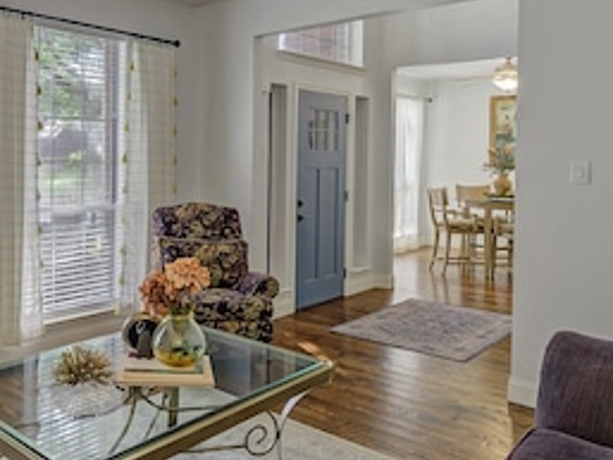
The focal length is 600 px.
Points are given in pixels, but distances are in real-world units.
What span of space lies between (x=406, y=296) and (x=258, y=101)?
8.30 ft

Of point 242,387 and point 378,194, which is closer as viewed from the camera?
point 242,387

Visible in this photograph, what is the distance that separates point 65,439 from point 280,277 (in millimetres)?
3543

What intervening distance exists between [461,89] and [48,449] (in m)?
8.68

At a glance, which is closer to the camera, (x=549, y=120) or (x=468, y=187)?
(x=549, y=120)

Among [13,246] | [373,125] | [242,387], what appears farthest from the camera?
[373,125]

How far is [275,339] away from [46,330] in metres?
1.62

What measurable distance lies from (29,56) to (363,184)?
381cm

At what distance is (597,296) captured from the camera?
11.9ft

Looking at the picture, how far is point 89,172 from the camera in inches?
155

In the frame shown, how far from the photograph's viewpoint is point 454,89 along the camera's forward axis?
31.0 feet

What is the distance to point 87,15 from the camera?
374 centimetres

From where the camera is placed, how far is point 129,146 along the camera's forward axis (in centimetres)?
414

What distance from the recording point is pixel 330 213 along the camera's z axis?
19.1 ft

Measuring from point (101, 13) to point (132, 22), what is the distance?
0.30 m

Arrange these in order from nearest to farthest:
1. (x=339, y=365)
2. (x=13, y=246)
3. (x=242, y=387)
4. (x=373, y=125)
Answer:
1. (x=242, y=387)
2. (x=13, y=246)
3. (x=339, y=365)
4. (x=373, y=125)

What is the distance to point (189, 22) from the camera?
15.3 feet

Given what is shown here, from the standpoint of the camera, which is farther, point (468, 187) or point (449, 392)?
point (468, 187)

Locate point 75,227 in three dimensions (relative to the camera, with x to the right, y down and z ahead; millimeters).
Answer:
(-1590, -7, 3881)

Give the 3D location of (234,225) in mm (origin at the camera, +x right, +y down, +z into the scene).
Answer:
(-544, -42, 4311)

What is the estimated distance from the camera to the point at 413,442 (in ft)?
10.3

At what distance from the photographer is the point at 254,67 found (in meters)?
4.58

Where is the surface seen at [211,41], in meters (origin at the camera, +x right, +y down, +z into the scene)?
(-0.79, -1.53, 4.74)
